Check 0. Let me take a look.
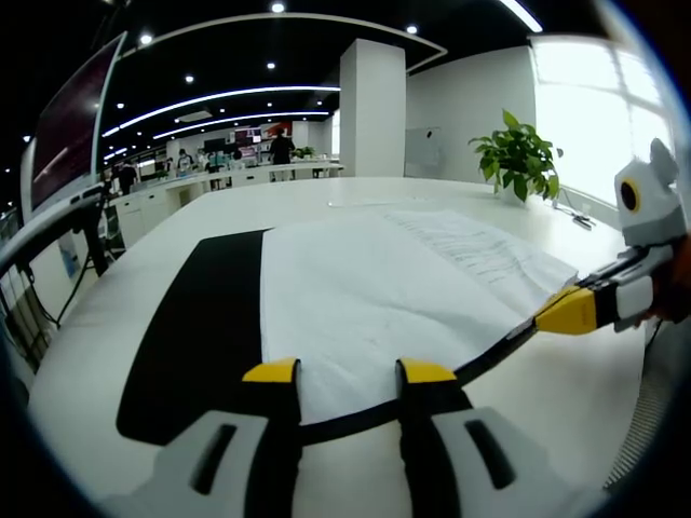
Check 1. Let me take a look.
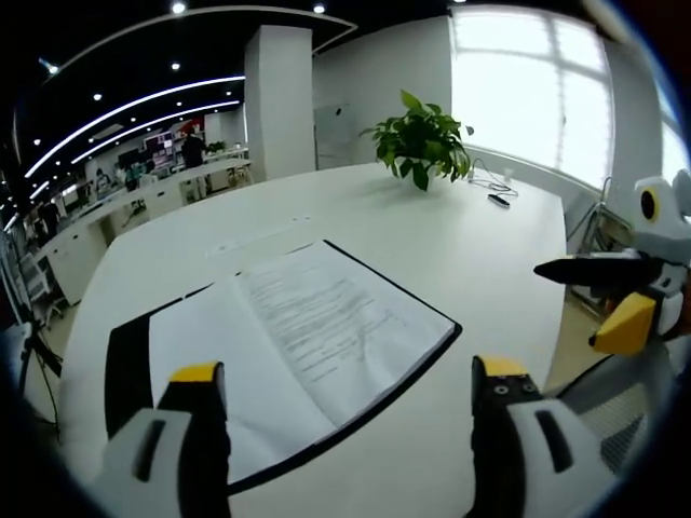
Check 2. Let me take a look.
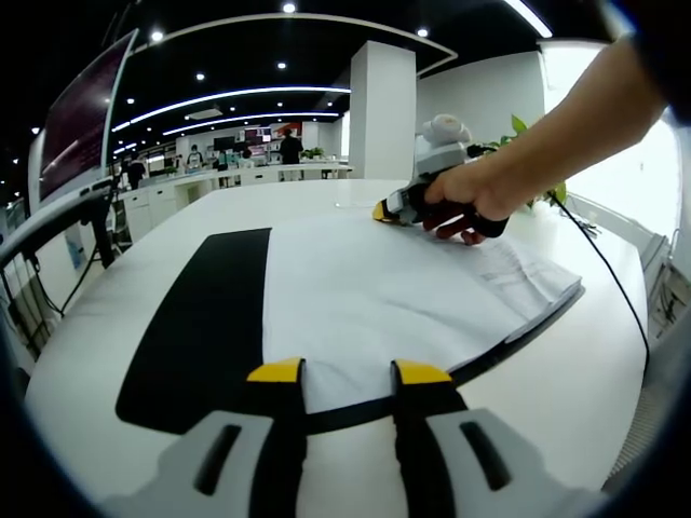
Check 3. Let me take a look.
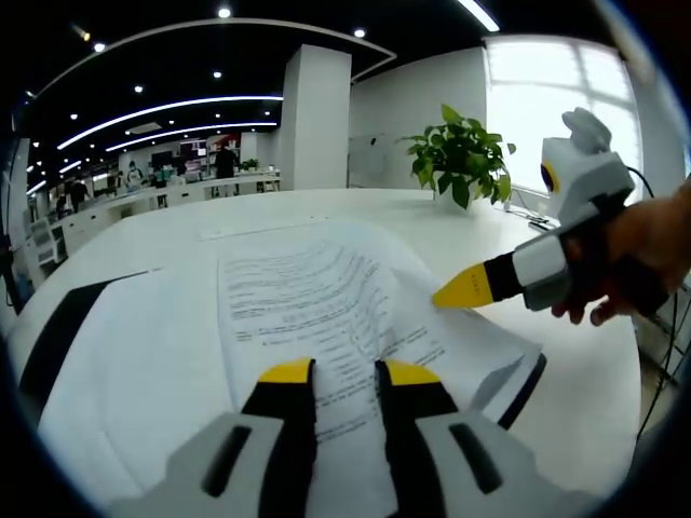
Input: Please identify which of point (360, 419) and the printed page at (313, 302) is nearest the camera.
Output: point (360, 419)
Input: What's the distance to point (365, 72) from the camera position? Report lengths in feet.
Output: 9.6
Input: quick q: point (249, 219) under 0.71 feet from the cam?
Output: Nope.
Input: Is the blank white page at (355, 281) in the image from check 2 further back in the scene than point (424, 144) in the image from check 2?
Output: Nope.
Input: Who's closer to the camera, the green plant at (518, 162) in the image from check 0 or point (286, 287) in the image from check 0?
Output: point (286, 287) in the image from check 0
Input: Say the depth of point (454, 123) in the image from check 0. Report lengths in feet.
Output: 8.3
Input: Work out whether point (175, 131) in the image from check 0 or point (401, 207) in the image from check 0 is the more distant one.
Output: point (175, 131) in the image from check 0
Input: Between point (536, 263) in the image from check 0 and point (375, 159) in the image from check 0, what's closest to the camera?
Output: point (536, 263) in the image from check 0
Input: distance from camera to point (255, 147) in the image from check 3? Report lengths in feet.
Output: 18.5
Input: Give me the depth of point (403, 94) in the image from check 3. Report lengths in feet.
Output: 8.4
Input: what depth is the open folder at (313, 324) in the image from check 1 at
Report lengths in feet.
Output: 0.9
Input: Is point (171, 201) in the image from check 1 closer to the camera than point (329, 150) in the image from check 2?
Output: Yep.
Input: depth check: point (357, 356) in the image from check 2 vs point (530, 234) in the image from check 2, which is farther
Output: point (530, 234) in the image from check 2
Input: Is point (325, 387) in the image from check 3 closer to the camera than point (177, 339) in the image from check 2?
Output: Yep.
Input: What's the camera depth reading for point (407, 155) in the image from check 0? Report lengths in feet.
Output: 11.2
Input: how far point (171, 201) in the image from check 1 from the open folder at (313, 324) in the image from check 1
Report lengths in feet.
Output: 7.3
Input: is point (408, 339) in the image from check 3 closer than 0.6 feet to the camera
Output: Yep.
